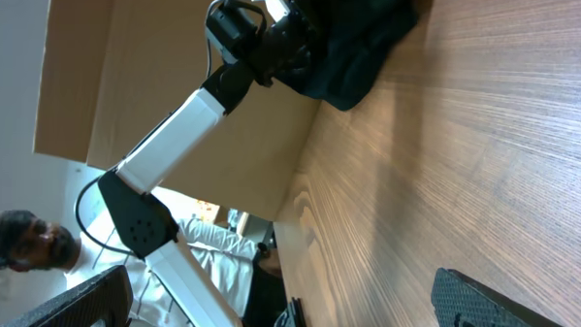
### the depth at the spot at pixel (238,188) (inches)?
Estimated at 39.5 inches.

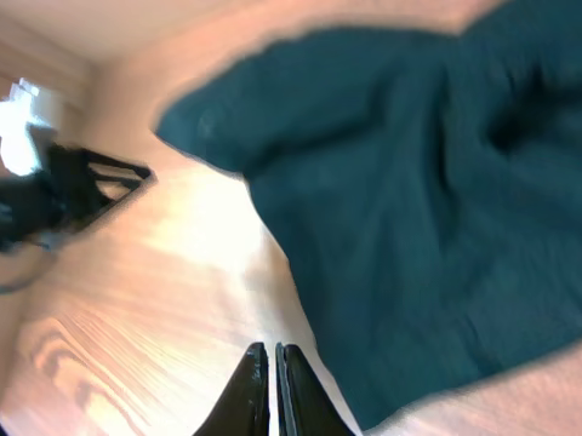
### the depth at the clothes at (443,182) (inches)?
Estimated at 13.0 inches.

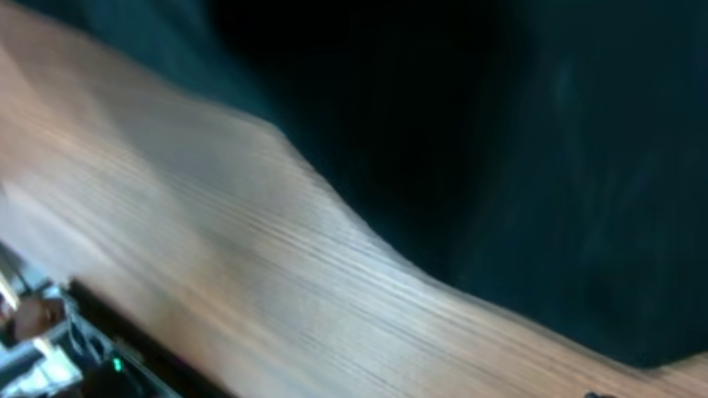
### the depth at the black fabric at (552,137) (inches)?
Estimated at 5.0 inches.

